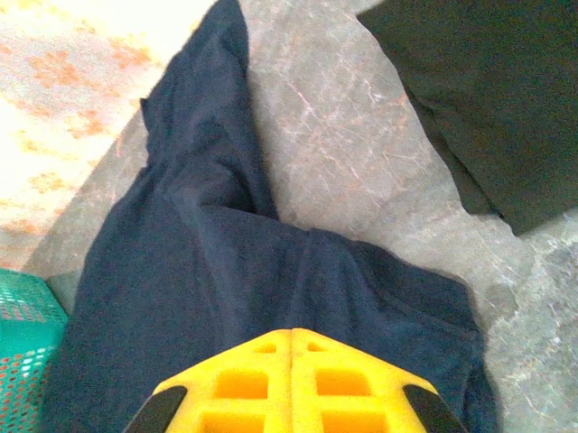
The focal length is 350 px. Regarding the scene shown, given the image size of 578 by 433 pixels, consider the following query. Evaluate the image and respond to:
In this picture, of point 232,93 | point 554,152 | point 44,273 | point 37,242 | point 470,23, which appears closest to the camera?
point 554,152

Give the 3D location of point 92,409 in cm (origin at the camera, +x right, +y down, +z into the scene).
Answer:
(-25.9, 25.4, 45.2)

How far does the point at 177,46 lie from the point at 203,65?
0.092 m

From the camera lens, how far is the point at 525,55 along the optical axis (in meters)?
0.168

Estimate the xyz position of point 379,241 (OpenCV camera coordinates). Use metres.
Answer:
(0.060, 0.019, 0.243)

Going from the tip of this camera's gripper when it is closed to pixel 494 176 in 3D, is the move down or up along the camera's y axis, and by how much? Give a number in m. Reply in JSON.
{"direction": "up", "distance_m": 0.054}

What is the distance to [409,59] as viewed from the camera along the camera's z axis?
207mm

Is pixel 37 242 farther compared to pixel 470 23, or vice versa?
pixel 37 242

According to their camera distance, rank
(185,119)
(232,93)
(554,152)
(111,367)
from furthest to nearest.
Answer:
1. (111,367)
2. (185,119)
3. (232,93)
4. (554,152)

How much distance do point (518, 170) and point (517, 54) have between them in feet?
0.186

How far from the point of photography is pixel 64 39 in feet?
1.318

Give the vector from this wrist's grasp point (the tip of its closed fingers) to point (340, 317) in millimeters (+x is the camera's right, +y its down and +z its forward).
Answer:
(30, 31, 130)

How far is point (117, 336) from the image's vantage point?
0.440m

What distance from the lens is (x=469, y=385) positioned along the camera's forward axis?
185 millimetres

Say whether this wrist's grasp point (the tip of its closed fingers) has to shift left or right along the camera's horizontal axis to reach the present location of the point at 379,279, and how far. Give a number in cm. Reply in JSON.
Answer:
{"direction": "right", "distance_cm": 5.5}

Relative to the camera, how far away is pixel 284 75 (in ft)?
1.050

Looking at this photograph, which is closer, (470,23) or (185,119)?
(470,23)

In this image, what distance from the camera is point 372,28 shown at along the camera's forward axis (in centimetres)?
22.4

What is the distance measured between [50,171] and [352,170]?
51.8 cm

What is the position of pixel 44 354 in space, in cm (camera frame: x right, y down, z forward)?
(-33.8, 19.3, 47.6)

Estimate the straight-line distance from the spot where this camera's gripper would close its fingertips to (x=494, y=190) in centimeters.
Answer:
14.0

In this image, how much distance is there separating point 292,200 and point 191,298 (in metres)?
0.154

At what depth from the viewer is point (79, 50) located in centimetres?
41.8

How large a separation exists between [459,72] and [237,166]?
0.196m

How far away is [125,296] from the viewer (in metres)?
0.443

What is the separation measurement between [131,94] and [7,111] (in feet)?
0.496

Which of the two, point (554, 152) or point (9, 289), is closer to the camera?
point (554, 152)
